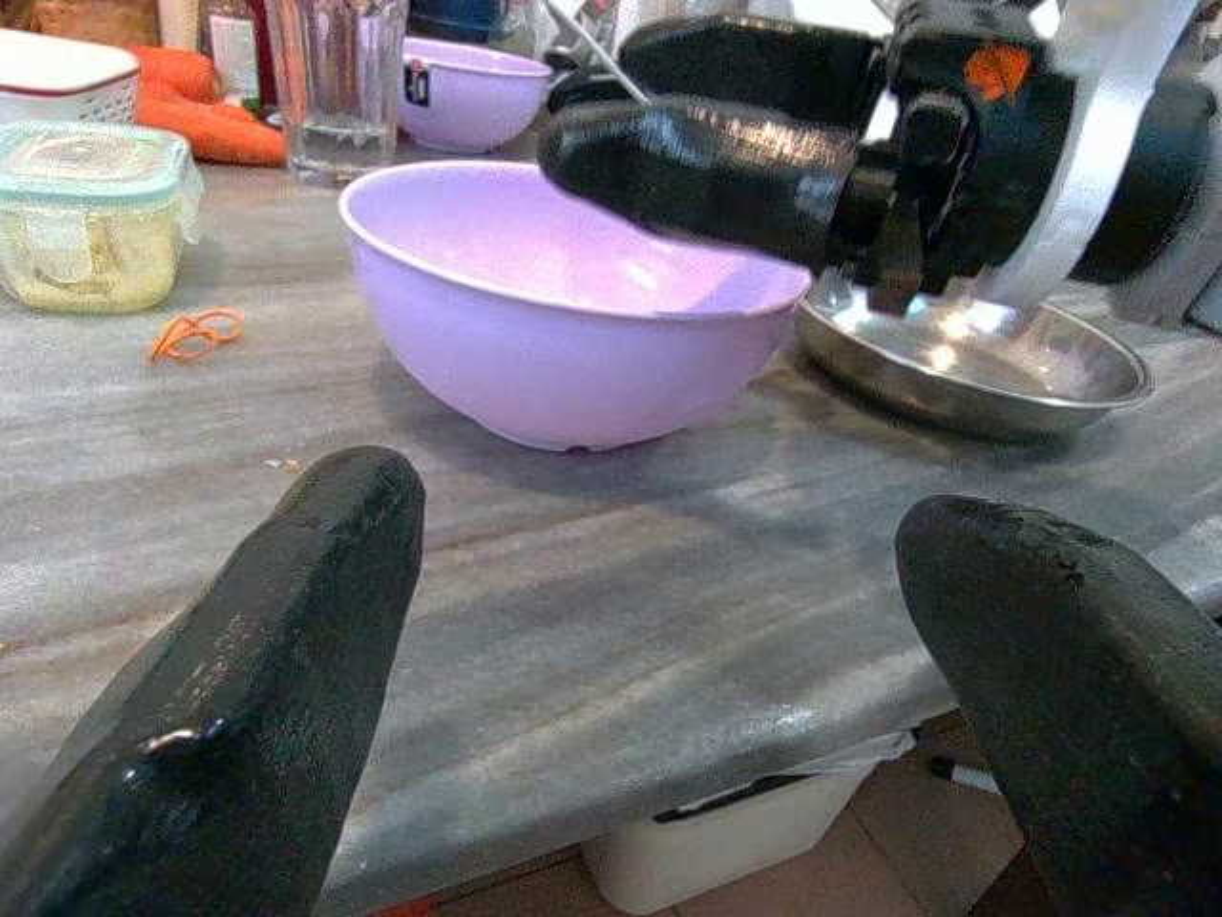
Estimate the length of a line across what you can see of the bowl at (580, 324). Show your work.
Real size ≈ 11.6 cm
Opposite edges: (351, 237), (743, 387)
Size in the image = sqrt((743 - 351)^2 + (387 - 237)^2) = 420 px
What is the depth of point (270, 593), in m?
0.065
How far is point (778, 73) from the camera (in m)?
0.212
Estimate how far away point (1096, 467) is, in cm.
30.0
